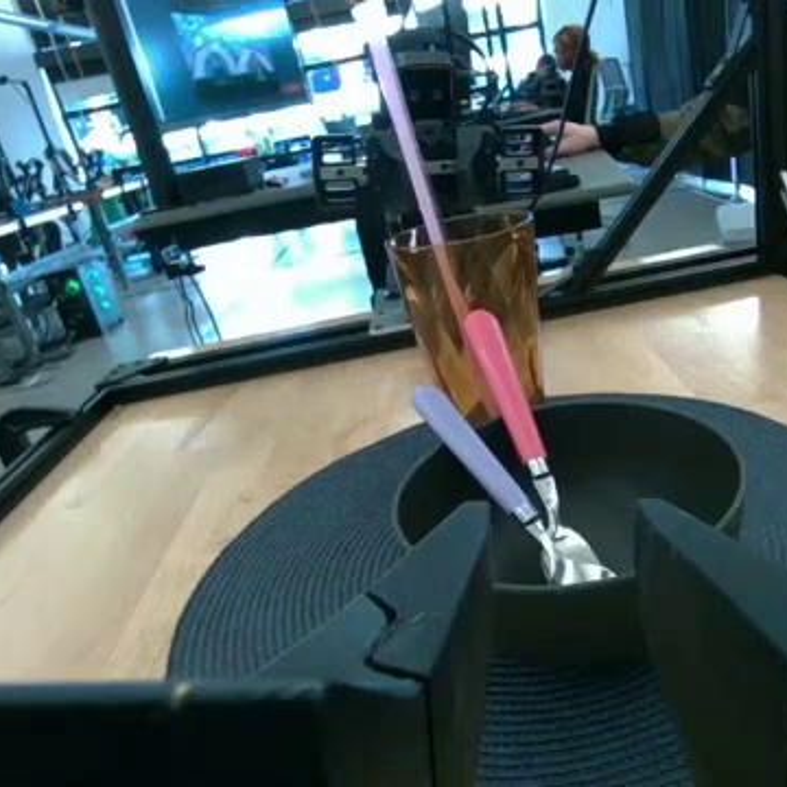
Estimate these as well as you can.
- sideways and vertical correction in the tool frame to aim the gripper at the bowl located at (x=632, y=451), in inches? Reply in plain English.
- To center the bowl located at (x=632, y=451) on the tool axis, the gripper moves 2.4 inches right and 3.5 inches down.
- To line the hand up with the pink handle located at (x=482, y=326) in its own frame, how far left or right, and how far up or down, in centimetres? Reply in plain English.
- Aligning the claw with the pink handle located at (x=482, y=326) in the gripper's own frame takes 1.6 centimetres left and 3.9 centimetres down.
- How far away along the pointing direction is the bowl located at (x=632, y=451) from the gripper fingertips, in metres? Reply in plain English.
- Depth-wise, along the approach, the bowl located at (x=632, y=451) lies in front of the fingers by 0.228 metres.
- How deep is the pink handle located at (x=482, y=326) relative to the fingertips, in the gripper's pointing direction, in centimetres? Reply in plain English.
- The approach-axis offset between the TCP and the pink handle located at (x=482, y=326) is 28.0 centimetres.
